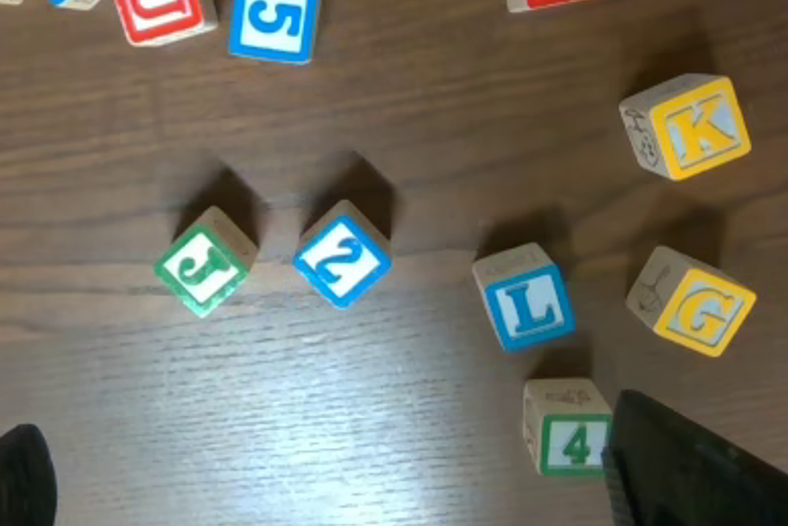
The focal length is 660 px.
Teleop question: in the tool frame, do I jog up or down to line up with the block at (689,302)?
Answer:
It's down in the gripper's frame.
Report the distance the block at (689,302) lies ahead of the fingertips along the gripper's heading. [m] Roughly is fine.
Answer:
0.15 meters along the approach axis.
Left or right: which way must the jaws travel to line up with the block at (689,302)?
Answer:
Right, no doubt.
